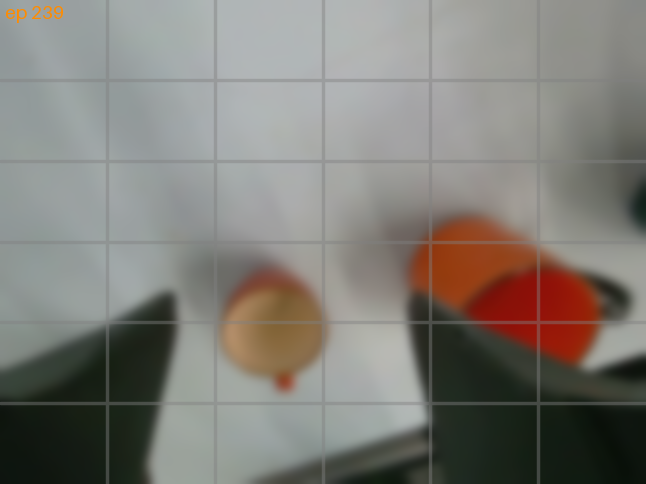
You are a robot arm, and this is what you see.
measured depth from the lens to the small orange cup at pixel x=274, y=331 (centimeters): 30.2
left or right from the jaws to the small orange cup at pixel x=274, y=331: left
